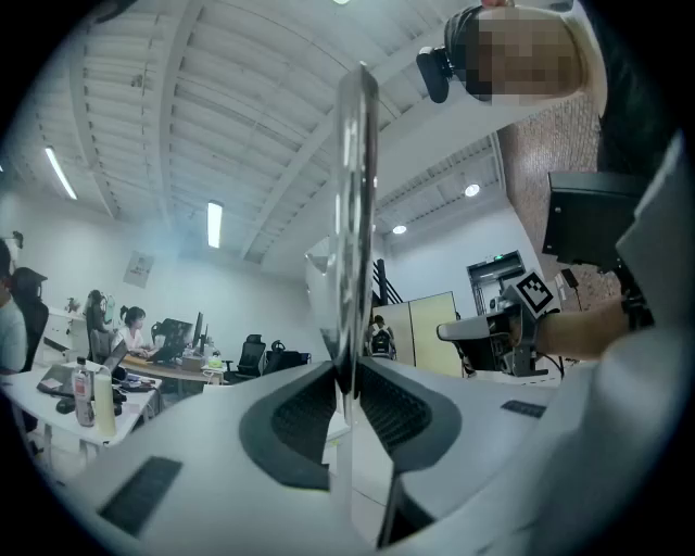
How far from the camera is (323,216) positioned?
2.439 m

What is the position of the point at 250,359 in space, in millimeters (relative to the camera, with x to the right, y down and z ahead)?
(-1966, 1648, 2842)

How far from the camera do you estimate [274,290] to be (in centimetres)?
430.1

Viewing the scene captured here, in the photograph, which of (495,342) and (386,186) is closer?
(495,342)

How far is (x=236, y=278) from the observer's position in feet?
11.857

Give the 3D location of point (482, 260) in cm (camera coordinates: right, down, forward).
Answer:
(530.9, -71.8, 546.1)

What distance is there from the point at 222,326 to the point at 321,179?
3.585m

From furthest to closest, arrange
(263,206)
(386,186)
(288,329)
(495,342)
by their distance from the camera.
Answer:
(288,329)
(263,206)
(386,186)
(495,342)

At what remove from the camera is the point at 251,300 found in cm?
375.8

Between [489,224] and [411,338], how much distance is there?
5.911m

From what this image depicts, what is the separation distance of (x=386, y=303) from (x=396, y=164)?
409.2 cm

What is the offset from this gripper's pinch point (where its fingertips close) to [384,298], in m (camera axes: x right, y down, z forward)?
(1.138, 0.569, 4.949)

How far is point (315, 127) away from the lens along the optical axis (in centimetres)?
142.7

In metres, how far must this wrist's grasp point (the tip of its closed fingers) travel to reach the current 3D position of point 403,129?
1.942

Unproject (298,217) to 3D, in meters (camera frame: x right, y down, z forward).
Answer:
(-0.866, -1.047, 2.695)

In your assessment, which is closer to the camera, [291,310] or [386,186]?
[386,186]

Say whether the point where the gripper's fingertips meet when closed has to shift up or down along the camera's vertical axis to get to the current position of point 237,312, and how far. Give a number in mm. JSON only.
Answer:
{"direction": "down", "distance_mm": 747}

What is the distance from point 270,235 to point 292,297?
200.5cm

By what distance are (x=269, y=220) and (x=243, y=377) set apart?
2.658 meters

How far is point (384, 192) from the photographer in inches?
71.52

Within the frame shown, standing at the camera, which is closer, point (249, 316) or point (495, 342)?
point (495, 342)

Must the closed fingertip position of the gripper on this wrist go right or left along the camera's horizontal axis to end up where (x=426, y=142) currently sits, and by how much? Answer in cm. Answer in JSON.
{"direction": "right", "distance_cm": 72.6}

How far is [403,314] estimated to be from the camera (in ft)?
12.594

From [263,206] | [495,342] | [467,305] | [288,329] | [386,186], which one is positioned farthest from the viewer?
[467,305]

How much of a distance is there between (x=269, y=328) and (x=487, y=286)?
8008 millimetres

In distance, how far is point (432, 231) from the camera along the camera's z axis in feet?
23.079

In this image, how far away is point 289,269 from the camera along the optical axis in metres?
4.223
